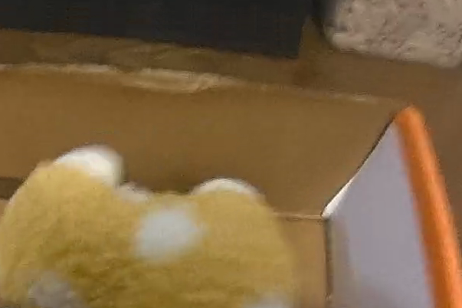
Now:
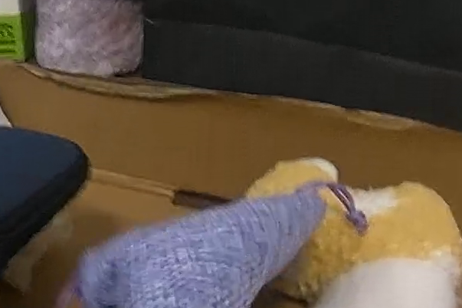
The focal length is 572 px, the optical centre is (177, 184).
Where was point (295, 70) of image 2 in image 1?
out of view
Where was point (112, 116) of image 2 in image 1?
out of view
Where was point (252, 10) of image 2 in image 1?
out of view
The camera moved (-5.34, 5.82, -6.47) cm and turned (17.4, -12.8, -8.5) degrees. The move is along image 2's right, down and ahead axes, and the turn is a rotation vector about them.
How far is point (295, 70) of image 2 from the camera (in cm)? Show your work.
Same point in image 1: out of view, so can't triangulate
Depth ≈ 40.2 cm
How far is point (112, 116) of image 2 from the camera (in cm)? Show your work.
Same point in image 1: out of view, so can't triangulate
Depth ≈ 31.9 cm
